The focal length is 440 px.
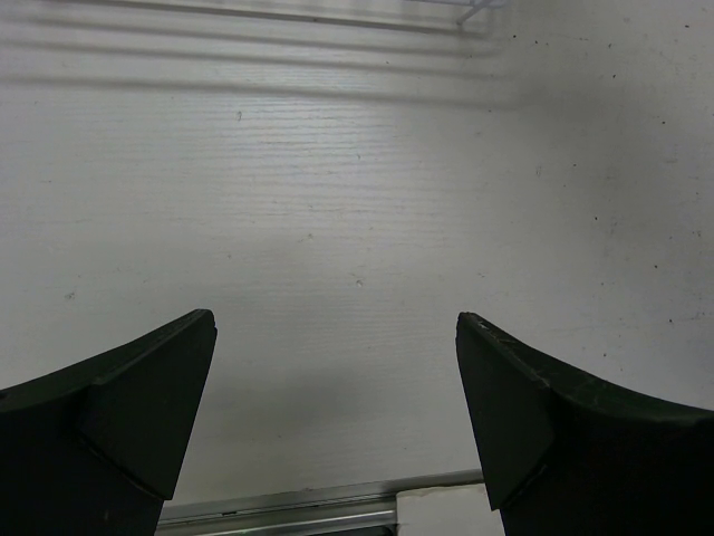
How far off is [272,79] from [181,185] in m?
0.083

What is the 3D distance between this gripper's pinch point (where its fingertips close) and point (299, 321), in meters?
0.126

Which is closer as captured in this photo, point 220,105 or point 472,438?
point 220,105

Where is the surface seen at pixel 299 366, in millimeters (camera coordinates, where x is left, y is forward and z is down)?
(31, 274, 59)

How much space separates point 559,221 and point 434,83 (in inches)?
4.91

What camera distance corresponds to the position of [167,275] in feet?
0.846

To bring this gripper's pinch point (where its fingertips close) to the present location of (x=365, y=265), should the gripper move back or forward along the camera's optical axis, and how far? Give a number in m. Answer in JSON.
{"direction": "forward", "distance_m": 0.127}

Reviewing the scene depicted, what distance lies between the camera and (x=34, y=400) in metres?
0.072

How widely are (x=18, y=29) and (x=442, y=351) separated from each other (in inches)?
12.14

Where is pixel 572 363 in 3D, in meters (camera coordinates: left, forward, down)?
(-0.157, 0.304, 0.064)

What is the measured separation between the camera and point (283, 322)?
271mm

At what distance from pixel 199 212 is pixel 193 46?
9.6 cm

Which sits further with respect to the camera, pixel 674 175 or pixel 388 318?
pixel 674 175

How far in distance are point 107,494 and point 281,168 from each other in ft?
0.683

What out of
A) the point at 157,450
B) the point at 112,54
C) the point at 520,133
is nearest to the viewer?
the point at 157,450

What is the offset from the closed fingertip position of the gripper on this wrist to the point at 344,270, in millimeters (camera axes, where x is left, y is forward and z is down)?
(-3, 125, -18)

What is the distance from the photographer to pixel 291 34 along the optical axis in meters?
0.260

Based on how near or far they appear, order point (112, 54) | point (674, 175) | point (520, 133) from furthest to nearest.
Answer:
1. point (674, 175)
2. point (520, 133)
3. point (112, 54)

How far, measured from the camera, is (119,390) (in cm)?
9.0

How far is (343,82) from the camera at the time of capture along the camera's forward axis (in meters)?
0.267

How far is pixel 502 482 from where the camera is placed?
0.336ft

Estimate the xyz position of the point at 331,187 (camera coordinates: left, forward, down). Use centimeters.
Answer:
(1.0, 27.0, -5.2)

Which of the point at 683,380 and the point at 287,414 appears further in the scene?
the point at 683,380

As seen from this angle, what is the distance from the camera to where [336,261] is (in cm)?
27.3

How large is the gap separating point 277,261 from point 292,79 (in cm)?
11.0

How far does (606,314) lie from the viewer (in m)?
0.306

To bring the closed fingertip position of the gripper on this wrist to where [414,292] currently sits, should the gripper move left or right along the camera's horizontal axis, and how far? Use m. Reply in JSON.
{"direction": "right", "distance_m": 0.048}
